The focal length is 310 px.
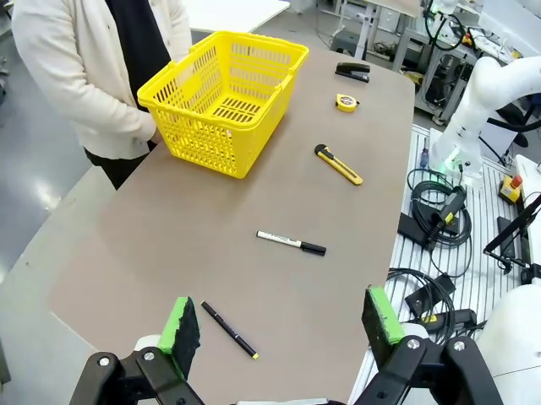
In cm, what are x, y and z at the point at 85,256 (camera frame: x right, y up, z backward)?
(-36.8, -10.2, -53.2)

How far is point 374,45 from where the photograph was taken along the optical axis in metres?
3.00

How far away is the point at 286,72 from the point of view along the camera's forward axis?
2.367ft

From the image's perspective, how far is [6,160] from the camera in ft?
5.98

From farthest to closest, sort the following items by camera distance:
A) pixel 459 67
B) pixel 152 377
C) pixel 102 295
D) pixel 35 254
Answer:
1. pixel 459 67
2. pixel 35 254
3. pixel 102 295
4. pixel 152 377

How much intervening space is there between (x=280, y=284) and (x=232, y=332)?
0.404 ft

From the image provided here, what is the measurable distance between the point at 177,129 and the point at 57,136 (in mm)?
2112

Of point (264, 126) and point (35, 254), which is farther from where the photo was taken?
point (35, 254)

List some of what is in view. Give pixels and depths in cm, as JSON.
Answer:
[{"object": "yellow tape measure", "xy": [346, 102], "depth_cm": 83.7}, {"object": "yellow-and-black utility knife", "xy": [338, 164], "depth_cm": 70.2}, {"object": "black cap", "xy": [314, 249], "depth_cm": 57.4}, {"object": "yellow lattice basket", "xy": [225, 100], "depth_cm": 81.7}, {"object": "black stapler", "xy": [352, 71], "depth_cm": 94.5}]

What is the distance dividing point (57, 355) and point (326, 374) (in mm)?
1447

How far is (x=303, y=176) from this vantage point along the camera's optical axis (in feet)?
2.24

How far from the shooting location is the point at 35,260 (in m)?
1.42

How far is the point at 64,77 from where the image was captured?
482 mm

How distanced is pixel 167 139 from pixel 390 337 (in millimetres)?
623

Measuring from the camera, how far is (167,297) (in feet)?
1.66

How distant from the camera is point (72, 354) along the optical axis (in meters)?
1.17

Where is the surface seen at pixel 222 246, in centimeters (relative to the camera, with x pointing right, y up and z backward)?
(-8.8, -7.7, -57.2)

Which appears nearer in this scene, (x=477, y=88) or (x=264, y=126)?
(x=264, y=126)
